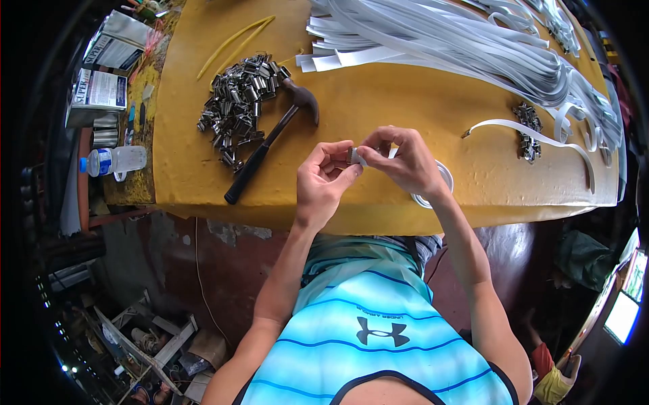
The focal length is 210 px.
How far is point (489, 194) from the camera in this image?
34.6cm

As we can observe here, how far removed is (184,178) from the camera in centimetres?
36.9

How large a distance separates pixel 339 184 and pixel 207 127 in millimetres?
298

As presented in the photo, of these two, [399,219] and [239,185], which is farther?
[399,219]

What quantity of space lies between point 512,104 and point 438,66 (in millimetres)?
211

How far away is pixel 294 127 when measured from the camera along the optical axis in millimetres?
337

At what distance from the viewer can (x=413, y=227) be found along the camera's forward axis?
0.41 metres

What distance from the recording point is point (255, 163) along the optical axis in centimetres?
34.7

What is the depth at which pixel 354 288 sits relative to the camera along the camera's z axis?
327 millimetres

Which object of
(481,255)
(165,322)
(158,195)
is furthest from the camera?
(165,322)

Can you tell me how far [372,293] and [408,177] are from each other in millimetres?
203

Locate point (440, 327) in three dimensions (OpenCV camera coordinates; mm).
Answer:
(165, 196, 256)

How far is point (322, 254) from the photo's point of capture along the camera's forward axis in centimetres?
46.2

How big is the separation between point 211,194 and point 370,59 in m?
0.40

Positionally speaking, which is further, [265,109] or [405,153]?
[265,109]

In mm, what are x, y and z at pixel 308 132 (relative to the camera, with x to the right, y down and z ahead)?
(-48, -121, 341)

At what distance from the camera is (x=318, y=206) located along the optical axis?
0.28 metres

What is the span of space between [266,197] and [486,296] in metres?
0.43

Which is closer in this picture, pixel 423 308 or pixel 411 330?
pixel 411 330

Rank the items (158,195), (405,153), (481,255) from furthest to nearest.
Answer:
(158,195) > (481,255) > (405,153)

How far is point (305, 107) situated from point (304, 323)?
33.7 centimetres

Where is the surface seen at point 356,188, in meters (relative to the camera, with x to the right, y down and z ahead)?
(0.035, -0.026, 0.355)

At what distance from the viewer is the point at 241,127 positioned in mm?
328
